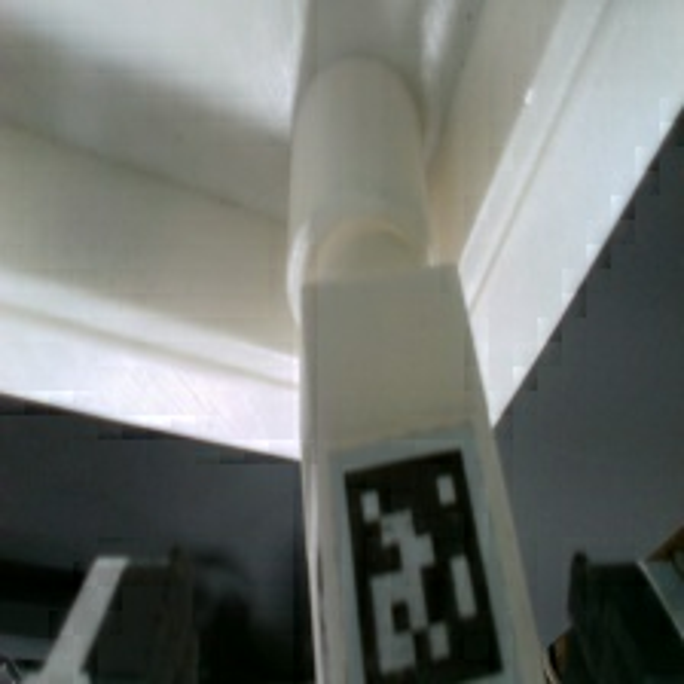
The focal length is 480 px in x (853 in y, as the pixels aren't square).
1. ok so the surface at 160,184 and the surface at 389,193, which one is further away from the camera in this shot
The surface at 160,184 is further.
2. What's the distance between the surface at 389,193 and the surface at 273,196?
It comes to 1.7 in.
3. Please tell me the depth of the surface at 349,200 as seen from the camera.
3.9 in or so.
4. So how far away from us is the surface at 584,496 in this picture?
Roughly 8.6 in from the viewpoint.
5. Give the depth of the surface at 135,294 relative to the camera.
That's 4.5 in.
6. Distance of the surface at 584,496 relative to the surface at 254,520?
~6.0 in
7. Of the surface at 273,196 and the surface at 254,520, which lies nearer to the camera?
The surface at 273,196.
